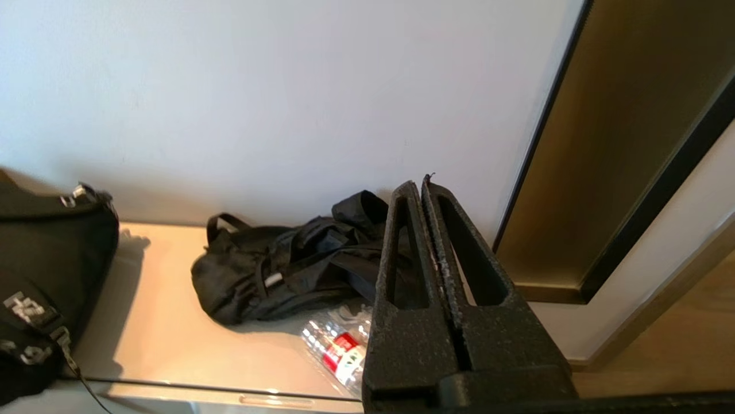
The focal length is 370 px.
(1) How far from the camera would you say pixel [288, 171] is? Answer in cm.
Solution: about 71.1 centimetres
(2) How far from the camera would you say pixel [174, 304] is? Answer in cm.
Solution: about 70.5 centimetres
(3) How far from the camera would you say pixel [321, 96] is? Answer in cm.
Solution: about 59.0 centimetres
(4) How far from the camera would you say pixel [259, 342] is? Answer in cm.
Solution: about 65.3 centimetres
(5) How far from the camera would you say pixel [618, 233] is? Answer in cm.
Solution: about 80.7 centimetres
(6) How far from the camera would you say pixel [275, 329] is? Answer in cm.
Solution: about 66.4 centimetres
